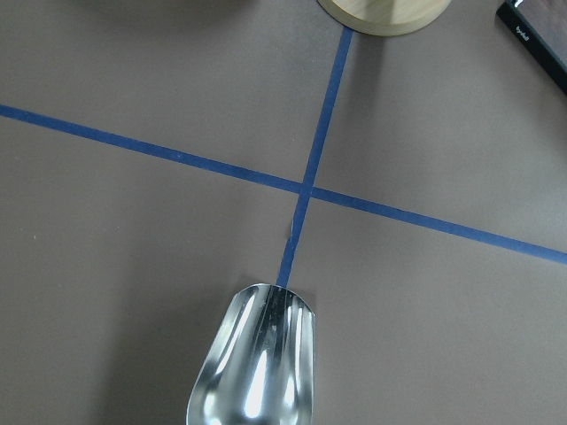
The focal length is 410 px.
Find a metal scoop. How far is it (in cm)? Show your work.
Location: (254, 380)
Edges: (207, 354), (314, 354)
Size in the image = 314 - 207 = 107 px
Real size ≈ 8.7 cm
Distance = focal length × real size / size in the image = 410 × 8.7 / 107 = 33.3 cm
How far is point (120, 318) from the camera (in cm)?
35.4
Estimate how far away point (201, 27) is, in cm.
37.6
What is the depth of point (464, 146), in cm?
37.6
